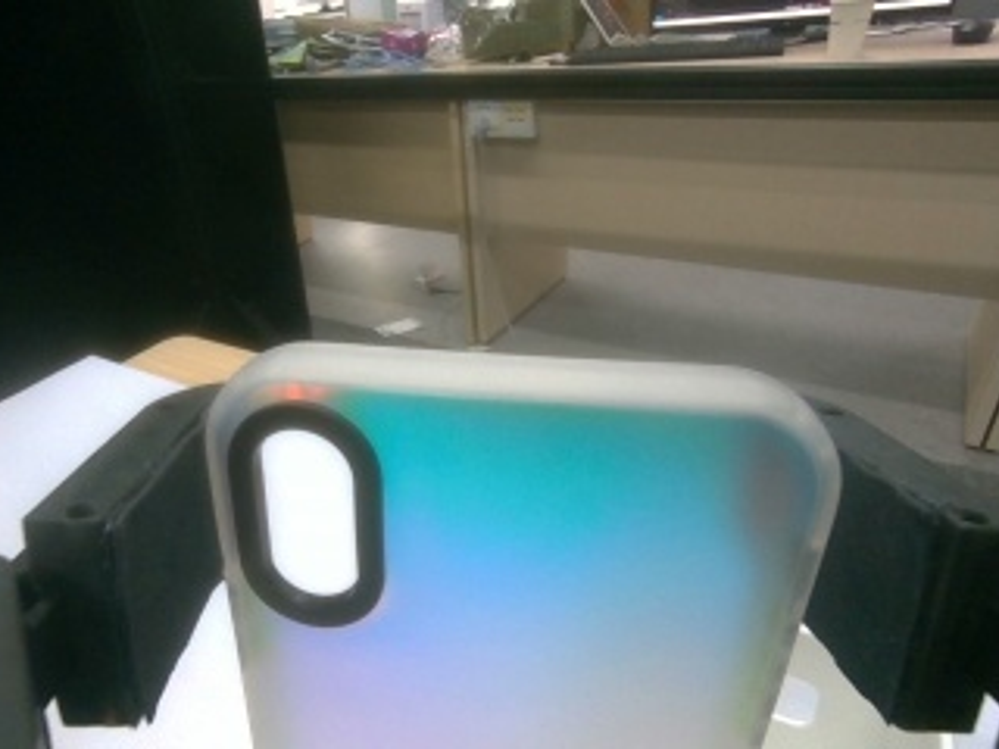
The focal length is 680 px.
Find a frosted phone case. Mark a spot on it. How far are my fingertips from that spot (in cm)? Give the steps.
Where the fingertips would meet: at (481, 415), depth ~ 11.2 cm
Frosted phone case: at (594, 497), depth ~ 7.0 cm
Ahead = object depth - fingertip depth = 7.0 - 11.2 = -4.2 cm
Right of the fingertips ~ 0.8 cm
Down from the fingertips ~ 0.6 cm
Total distance = sqrt(ahead**2 + right**2 + down**2) = sqrt((-4.2)**2 + 0.8**2 + 0.6**2) = 4.3 cm
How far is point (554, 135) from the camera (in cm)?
157.5
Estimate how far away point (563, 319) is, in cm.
205.6
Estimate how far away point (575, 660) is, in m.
0.078
